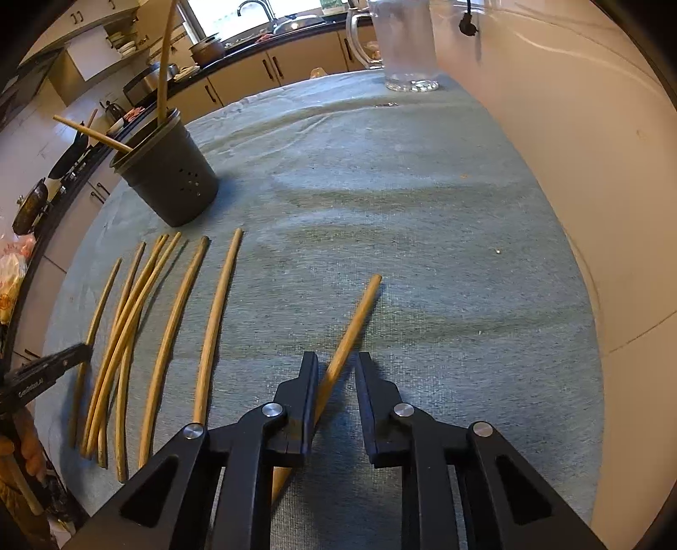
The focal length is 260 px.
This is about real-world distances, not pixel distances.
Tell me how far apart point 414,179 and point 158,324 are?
0.760 feet

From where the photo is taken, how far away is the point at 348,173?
0.20 metres

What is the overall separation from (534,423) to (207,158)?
41.6 cm

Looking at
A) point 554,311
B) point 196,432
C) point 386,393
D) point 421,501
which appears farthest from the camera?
point 554,311

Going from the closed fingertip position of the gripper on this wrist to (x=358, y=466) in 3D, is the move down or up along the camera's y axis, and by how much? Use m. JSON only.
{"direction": "down", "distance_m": 0.046}

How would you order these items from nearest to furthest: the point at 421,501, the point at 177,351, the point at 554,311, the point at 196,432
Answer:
1. the point at 421,501
2. the point at 196,432
3. the point at 554,311
4. the point at 177,351

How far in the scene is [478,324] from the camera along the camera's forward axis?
4.76 inches

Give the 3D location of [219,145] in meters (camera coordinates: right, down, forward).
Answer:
(-0.160, -0.205, 0.297)

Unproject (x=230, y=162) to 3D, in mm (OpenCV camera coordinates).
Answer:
(-121, -151, 261)

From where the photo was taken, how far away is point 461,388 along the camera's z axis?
109 mm

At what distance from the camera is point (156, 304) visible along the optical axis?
0.607ft

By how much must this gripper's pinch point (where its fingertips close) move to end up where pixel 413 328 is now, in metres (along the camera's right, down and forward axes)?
(0.040, -0.017, 0.000)

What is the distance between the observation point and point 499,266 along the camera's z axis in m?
0.13

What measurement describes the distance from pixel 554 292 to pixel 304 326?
0.15 metres

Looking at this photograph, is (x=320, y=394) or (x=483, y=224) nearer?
(x=320, y=394)

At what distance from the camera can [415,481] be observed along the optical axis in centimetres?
4.9

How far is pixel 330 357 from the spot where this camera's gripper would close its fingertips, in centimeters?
0.5

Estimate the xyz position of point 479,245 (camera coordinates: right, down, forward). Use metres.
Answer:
(0.091, -0.029, 0.142)

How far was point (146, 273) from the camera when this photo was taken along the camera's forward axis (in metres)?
0.20

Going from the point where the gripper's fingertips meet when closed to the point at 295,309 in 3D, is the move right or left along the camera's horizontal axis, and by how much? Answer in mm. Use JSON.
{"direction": "left", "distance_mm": 24}

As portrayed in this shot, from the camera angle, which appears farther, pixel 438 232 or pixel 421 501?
pixel 438 232

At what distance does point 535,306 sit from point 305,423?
5.30 inches

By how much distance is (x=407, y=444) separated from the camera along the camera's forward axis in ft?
0.21

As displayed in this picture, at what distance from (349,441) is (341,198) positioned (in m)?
0.16

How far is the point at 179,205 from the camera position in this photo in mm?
208

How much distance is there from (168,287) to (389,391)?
7.67 inches

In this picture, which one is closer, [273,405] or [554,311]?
[273,405]
